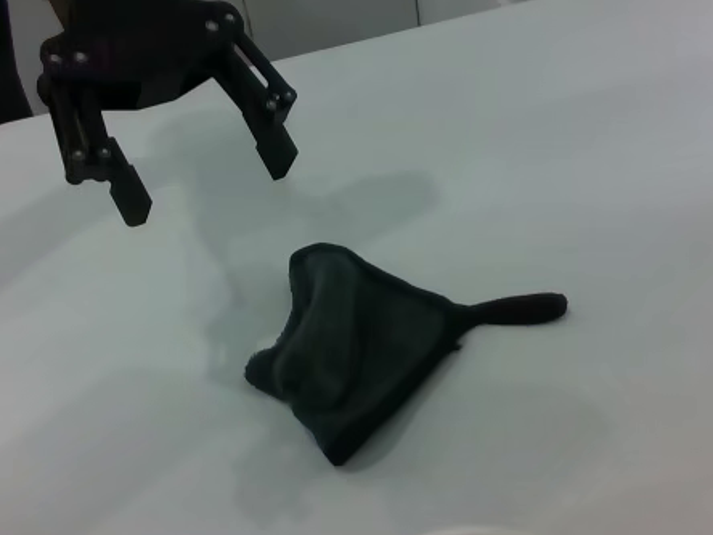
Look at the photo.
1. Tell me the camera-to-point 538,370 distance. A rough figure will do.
42 cm
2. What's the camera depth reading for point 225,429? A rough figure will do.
43 cm
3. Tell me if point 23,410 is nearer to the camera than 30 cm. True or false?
false
